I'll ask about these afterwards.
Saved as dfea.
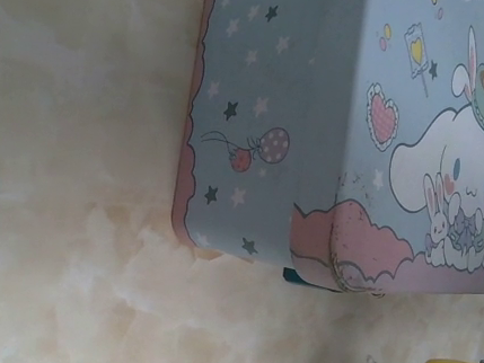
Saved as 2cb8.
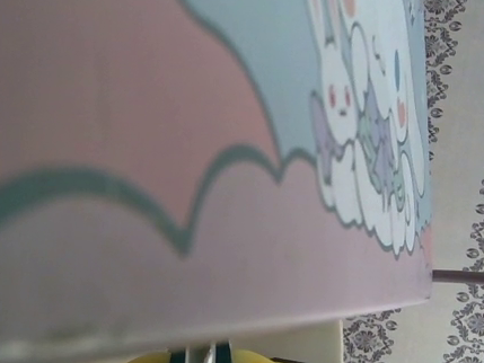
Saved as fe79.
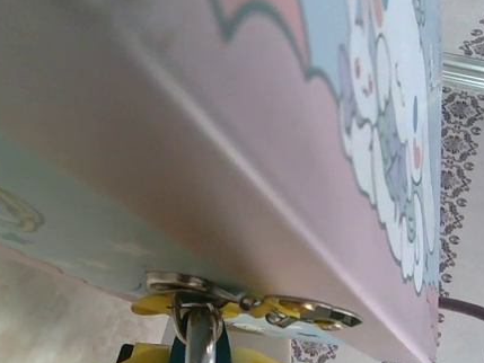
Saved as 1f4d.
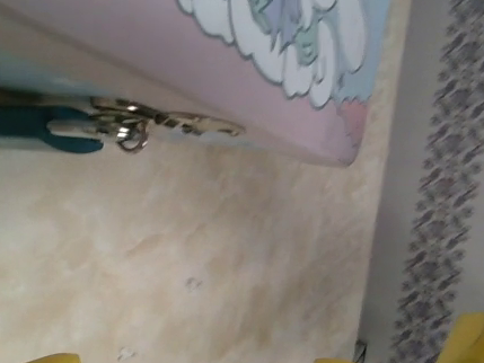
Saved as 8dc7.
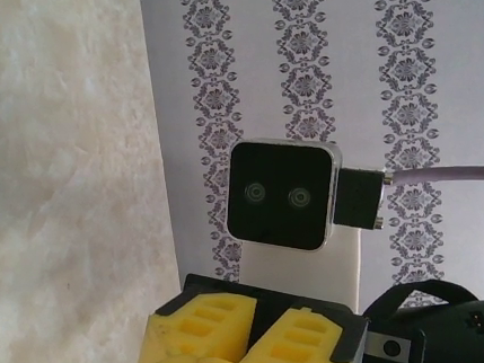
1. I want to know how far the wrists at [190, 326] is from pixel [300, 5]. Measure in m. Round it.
0.60 meters
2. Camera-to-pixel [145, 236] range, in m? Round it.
0.52 meters
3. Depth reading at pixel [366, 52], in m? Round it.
0.65 meters
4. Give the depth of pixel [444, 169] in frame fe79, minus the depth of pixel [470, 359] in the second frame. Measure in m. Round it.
0.12 meters
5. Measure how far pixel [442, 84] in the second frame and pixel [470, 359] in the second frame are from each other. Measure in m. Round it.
0.37 meters
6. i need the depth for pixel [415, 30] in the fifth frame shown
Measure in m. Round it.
0.63 meters
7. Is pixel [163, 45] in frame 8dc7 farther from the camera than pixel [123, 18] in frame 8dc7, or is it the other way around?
Pixel [163, 45] in frame 8dc7
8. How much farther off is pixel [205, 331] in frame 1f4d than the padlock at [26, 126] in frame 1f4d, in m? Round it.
0.13 meters
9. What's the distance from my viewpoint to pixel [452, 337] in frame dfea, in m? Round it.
0.38 meters
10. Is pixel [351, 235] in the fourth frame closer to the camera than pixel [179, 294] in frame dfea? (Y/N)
N
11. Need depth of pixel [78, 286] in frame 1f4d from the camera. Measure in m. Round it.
0.15 meters
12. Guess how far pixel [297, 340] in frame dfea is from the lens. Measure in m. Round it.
0.23 meters
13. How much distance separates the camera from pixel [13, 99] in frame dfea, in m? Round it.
0.13 meters
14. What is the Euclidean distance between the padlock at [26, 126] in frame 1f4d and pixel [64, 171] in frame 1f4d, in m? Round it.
0.04 meters
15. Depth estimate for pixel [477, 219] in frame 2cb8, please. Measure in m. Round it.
0.62 meters
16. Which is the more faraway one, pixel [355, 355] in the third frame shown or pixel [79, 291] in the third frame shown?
Pixel [355, 355] in the third frame shown
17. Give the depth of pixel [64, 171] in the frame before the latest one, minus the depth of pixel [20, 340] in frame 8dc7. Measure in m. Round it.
-0.14 meters
